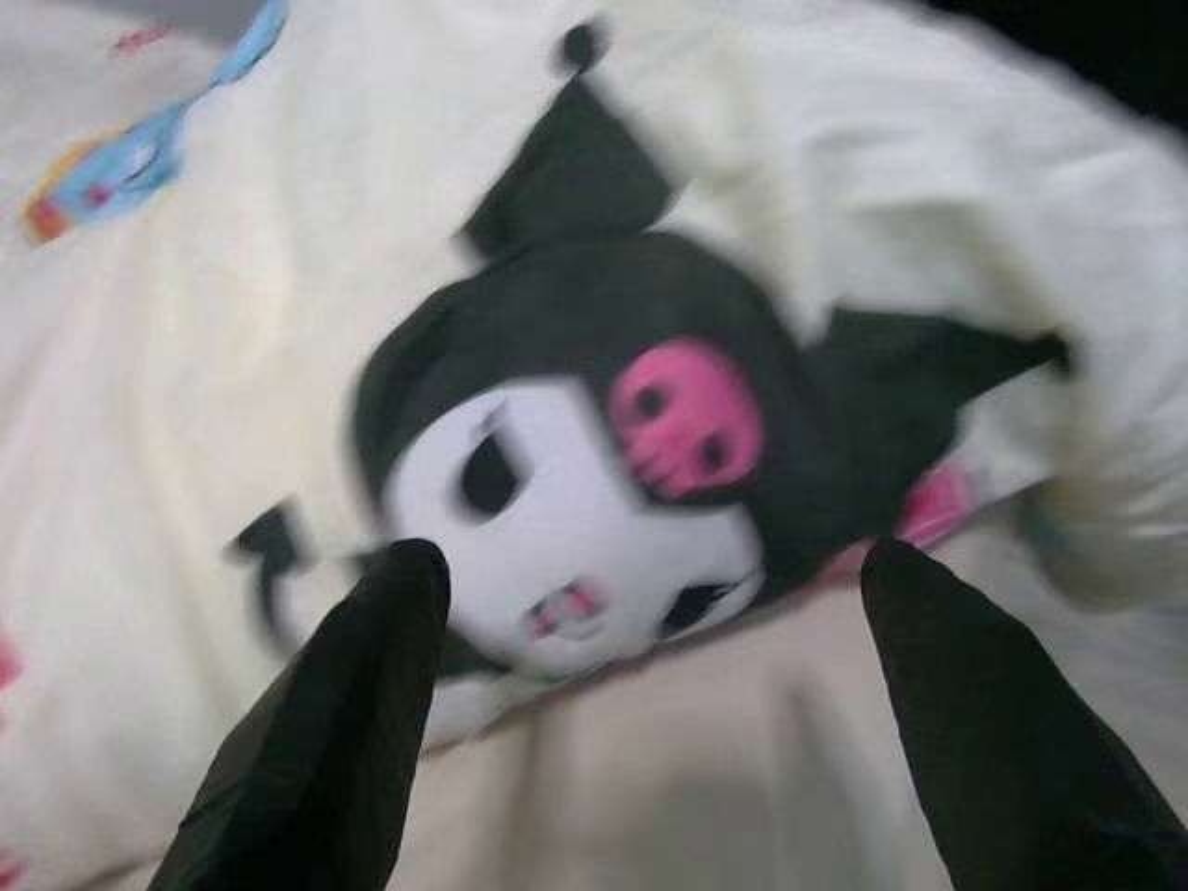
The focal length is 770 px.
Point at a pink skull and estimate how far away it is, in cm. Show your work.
Position in the image: (687, 418)
Edge pixels: (657, 348), (715, 485)
Apparent size = √((715 − 657)² + (485 − 348)²) = 149 px
Real size ≈ 3.7 cm
Distance = focal length × real size / apparent size = 770 × 3.7 / 149 = 19.1 cm
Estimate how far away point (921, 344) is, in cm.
19.5
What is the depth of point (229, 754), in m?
0.07
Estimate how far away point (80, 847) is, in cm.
19.8
